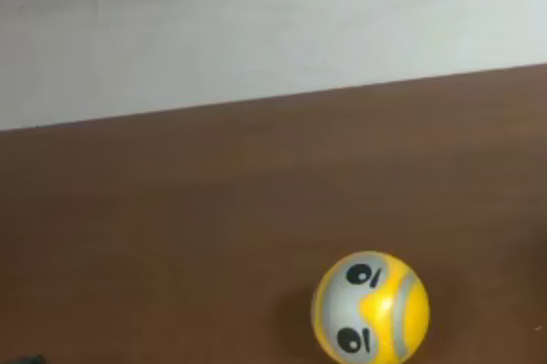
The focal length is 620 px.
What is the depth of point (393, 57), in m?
0.628
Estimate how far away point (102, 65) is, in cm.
62.6
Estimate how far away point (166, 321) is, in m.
0.363
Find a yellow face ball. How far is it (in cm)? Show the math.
Location: (372, 297)
Edge pixels: (338, 361), (403, 264)
Size in pixels = sqrt((403 - 338)^2 + (361 - 264)^2) = 117 px
Real size ≈ 5.5 cm
Depth = focal length * real size / size in pixels = 620 * 5.5 / 117 = 29.1 cm
